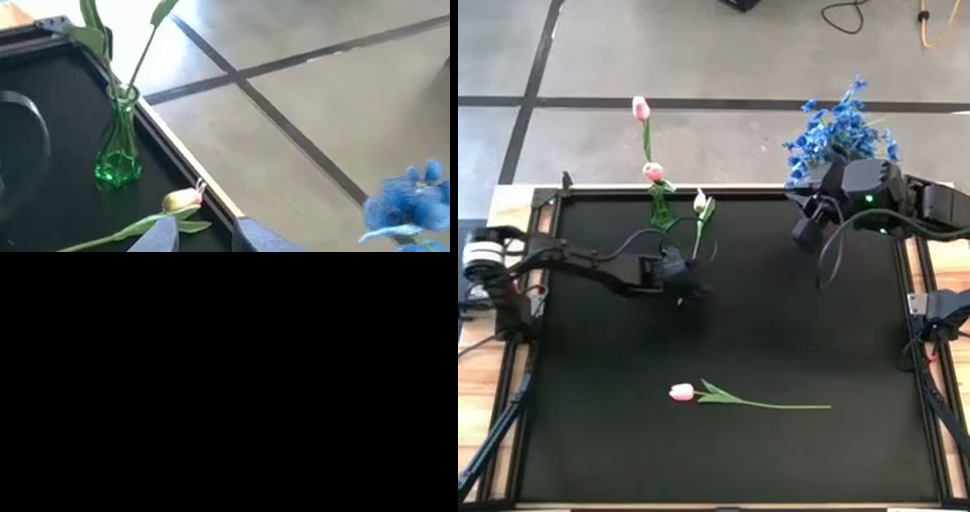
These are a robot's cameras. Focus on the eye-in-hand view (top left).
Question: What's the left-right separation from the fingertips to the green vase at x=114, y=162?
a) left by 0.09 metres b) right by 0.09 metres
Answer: a

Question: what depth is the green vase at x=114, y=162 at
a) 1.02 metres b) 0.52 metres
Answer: b

